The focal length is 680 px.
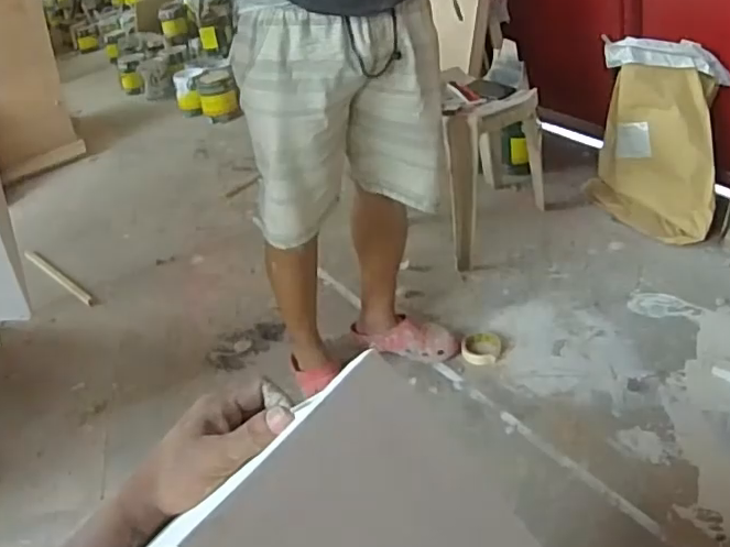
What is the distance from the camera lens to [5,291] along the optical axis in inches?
33.96

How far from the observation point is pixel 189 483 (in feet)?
1.417

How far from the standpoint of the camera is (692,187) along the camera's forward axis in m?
1.755

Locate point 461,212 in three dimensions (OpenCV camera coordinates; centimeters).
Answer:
(26.0, -16.5, 181.6)

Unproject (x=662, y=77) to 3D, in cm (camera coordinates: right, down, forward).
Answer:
(85.4, -54.6, 173.9)

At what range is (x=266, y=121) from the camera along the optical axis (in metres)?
1.053

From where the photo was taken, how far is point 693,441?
47.12 inches

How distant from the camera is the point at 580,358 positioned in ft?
4.772

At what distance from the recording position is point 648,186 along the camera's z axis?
183.5 cm

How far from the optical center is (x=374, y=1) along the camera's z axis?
0.974 meters

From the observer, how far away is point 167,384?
1537mm
